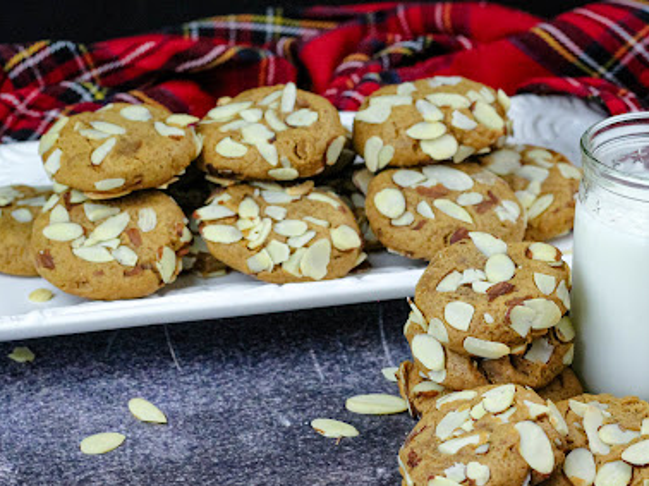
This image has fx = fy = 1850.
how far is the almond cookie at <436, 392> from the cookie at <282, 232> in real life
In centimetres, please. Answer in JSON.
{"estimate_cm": 10}
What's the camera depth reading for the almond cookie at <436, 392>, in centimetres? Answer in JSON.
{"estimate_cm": 72}
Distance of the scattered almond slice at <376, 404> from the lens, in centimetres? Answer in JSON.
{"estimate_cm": 74}
